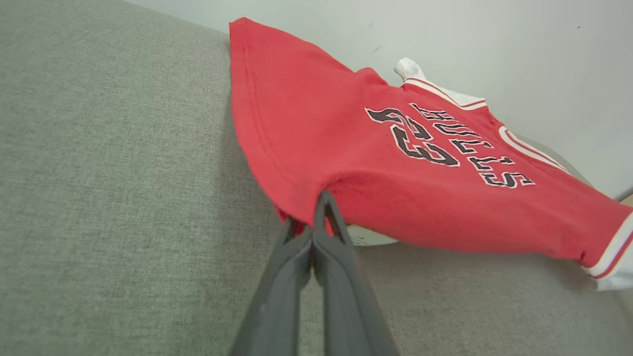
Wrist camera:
Prompt: How far off is the spot at column 514, row 294 from whoever took this picture (metres)? Round it. Answer in a sentence.
Response: Its depth is about 0.21 m.

Prompt: For the spot at column 387, row 59 and the spot at column 11, row 8, whose distance to the camera is larger? Answer in a sentence.
Response: The spot at column 387, row 59 is further away.

Prompt: Find the depth of the spot at column 97, row 218. Answer in metres. Round it. Answer in a sentence.
Response: It's 0.13 m away.

Prompt: I need the actual distance from the spot at column 97, row 218 to the spot at column 309, row 112, not the on-screen one. Answer in metres. Round it. Tell me briefly.
Response: Looks like 0.14 m.

Prompt: Judging from the image, how far is the spot at column 514, row 294 from the spot at column 11, row 8 (metres)? Round it. Tell me briefly.
Response: approx 0.43 m

